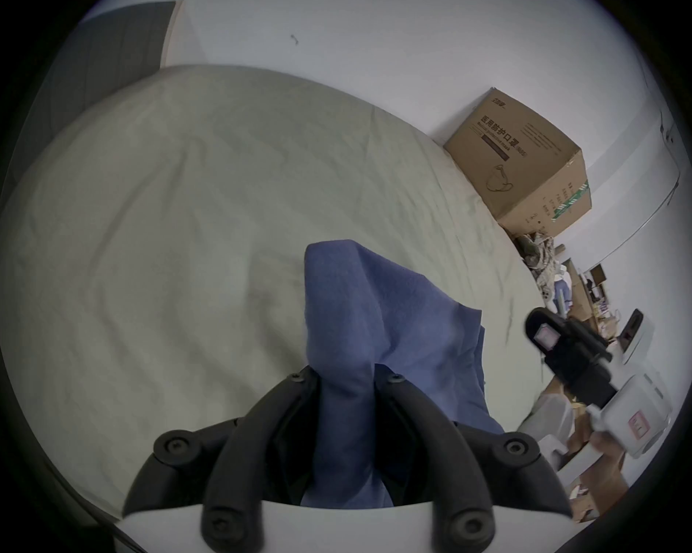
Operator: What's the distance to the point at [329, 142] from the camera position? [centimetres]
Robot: Roughly 32.7 cm from the viewpoint.
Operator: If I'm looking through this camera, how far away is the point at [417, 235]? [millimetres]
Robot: Around 298 mm.
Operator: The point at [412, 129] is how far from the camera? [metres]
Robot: 0.777 m, roughly.
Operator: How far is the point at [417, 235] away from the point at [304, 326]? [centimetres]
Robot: 22.2 cm or so.
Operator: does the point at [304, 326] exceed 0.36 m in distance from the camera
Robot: No.
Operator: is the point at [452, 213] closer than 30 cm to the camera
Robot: No.
